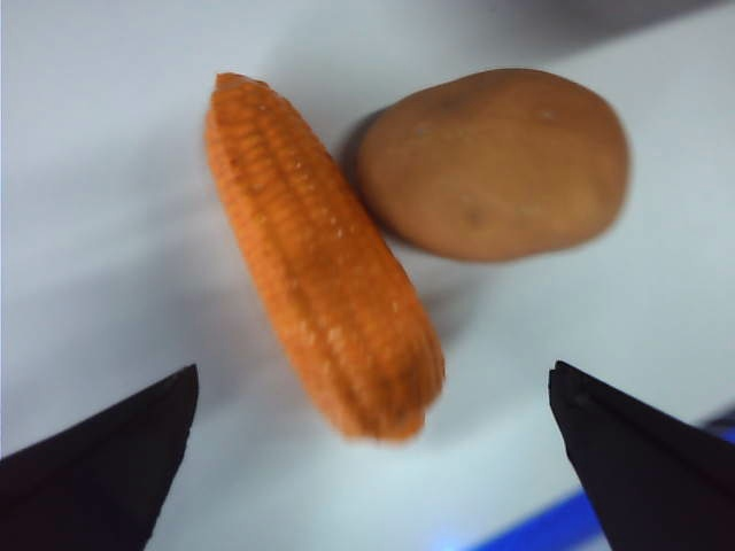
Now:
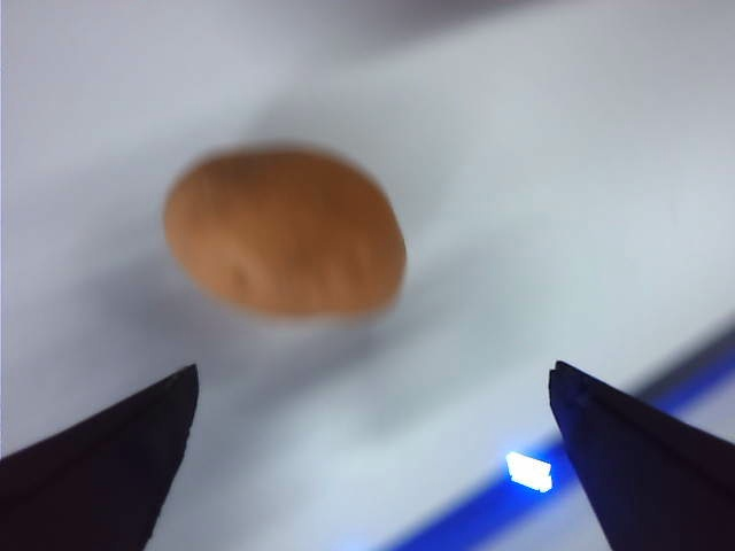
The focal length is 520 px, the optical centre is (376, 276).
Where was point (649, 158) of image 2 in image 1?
out of view
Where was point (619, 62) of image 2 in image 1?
out of view
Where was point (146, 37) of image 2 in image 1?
out of view
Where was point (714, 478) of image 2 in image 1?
on the gripper
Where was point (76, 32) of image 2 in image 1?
out of view
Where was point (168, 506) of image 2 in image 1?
on the gripper
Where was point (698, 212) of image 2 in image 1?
out of view
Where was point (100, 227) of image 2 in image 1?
hidden
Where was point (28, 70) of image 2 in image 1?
out of view
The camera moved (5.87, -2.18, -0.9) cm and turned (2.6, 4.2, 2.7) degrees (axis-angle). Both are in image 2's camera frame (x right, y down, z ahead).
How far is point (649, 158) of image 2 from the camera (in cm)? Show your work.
Same point in image 1: out of view, so can't triangulate
Depth by eye ≈ 27.1 cm
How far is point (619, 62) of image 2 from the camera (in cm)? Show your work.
Same point in image 1: out of view, so can't triangulate
Depth by eye ≈ 27.0 cm
